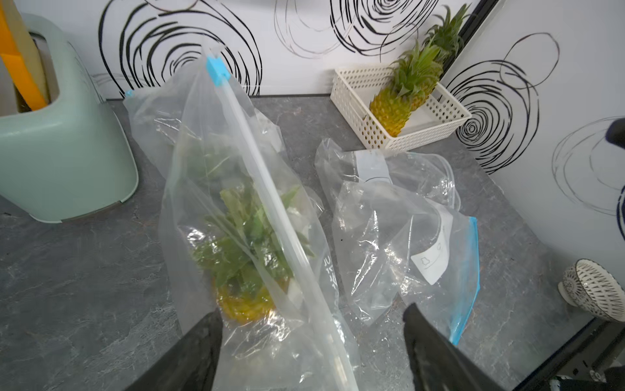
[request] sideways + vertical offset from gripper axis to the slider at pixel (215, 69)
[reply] Shift 2.2 inches left and 3.7 inches up.
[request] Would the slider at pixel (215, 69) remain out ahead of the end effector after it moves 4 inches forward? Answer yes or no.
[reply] No.
